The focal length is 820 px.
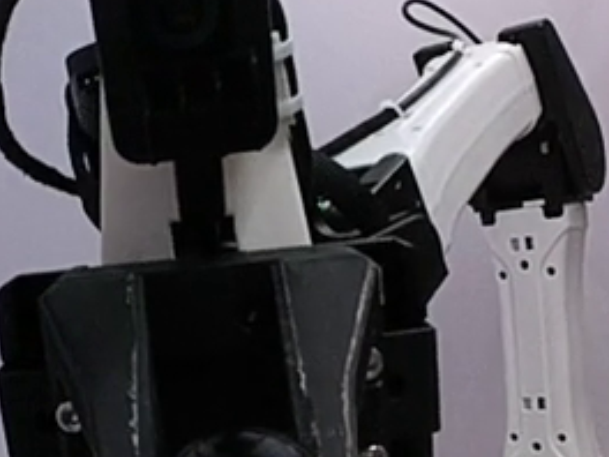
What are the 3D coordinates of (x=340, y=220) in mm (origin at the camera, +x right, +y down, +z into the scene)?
(13, -3, 297)

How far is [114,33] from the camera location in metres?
0.15

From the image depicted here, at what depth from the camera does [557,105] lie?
46.9 centimetres

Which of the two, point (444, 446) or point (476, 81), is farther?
point (444, 446)

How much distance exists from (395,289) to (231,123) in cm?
5.7

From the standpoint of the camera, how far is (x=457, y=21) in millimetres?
734

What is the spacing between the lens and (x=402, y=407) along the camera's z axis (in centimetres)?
18.1

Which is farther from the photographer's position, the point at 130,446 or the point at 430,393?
the point at 430,393

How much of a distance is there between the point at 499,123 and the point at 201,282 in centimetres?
30.5

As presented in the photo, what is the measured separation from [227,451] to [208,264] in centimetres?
8.9

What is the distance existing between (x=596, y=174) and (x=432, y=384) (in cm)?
35.6

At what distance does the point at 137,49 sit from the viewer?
154mm

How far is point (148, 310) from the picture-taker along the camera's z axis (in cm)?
16.8

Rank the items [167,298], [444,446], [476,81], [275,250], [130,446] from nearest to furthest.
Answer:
[130,446]
[167,298]
[275,250]
[476,81]
[444,446]

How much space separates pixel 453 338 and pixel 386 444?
1.959 feet

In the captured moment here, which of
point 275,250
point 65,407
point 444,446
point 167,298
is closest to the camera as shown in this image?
point 65,407

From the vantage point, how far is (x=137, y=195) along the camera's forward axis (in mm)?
187

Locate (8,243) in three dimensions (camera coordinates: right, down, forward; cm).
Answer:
(-30.6, 1.6, 80.5)

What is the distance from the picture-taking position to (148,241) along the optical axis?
0.620ft

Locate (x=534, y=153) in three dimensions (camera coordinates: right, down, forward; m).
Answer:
(0.142, -0.046, 0.489)

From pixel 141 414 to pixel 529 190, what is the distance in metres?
0.41

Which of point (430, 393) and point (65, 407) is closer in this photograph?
point (65, 407)

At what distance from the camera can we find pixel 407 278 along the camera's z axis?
18.9 cm
